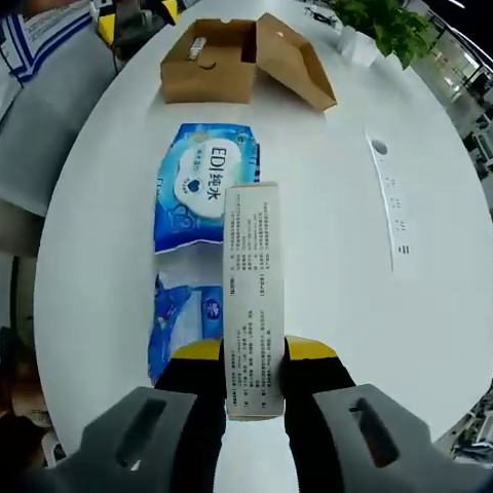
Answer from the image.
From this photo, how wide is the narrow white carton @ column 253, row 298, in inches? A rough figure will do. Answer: 1 inch
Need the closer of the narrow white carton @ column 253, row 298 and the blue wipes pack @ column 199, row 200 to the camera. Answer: the narrow white carton
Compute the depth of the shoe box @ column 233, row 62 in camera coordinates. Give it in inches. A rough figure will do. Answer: 10 inches
